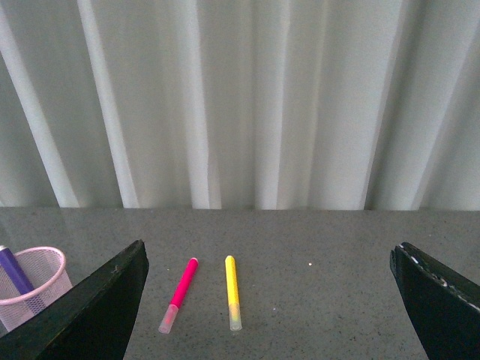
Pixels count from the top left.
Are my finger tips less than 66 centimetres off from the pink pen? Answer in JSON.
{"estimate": true}
